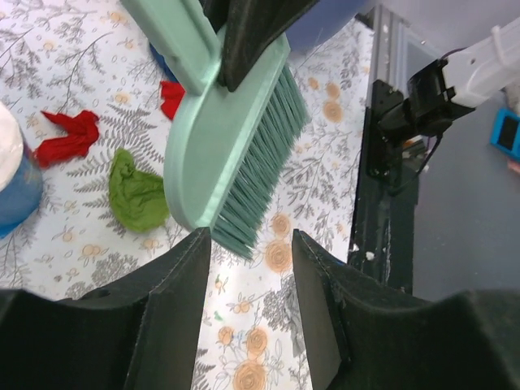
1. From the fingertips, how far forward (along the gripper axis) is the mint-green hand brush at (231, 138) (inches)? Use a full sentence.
The approach-axis offset between the TCP and the mint-green hand brush at (231, 138) is 1.7 in.
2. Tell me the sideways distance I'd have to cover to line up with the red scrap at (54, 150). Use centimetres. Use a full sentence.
For the fingers to line up with the red scrap at (54, 150), the hand should shift 20.5 cm left.
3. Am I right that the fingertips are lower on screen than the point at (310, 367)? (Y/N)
N.
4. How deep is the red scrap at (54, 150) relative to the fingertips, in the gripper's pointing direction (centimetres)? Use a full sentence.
The approach-axis offset between the TCP and the red scrap at (54, 150) is 16.3 cm.
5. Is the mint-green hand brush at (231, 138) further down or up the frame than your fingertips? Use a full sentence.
The mint-green hand brush at (231, 138) is further up in the frame.
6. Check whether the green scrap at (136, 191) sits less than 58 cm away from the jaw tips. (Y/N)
Y
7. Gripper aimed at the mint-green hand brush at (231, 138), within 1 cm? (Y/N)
N
